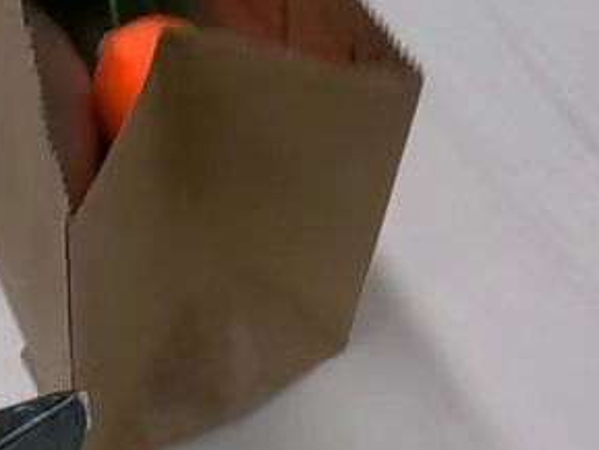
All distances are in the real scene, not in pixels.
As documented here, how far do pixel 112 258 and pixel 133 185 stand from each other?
0.02 metres

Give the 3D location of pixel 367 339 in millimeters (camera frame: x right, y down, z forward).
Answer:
(25, 42, 300)

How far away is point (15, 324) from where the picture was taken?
283 millimetres

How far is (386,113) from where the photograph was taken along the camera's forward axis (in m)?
0.20

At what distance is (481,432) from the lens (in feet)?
0.94

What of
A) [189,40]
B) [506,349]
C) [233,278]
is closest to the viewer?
[189,40]

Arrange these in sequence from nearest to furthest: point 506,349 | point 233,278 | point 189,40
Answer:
point 189,40
point 233,278
point 506,349

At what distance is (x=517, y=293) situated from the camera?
32.2cm

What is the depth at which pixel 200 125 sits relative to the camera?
0.17m

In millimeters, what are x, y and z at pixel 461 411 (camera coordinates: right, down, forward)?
(58, 67, 290)

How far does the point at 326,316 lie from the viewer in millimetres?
260

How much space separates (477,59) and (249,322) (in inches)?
8.13

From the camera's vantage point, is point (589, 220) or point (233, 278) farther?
point (589, 220)

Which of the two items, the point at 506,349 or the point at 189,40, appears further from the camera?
the point at 506,349

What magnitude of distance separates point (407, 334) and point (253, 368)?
71mm

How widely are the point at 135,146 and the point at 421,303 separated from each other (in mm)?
174

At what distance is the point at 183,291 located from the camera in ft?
0.67

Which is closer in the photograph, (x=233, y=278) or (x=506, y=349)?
(x=233, y=278)

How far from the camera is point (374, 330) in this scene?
0.30 m

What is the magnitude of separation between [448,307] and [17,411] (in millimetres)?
240

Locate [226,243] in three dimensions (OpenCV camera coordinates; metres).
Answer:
(-0.018, 0.005, 0.200)

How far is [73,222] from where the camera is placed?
17.0cm
